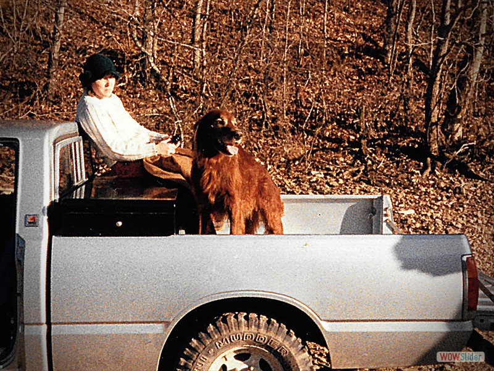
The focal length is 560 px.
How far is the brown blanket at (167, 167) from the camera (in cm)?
417.6
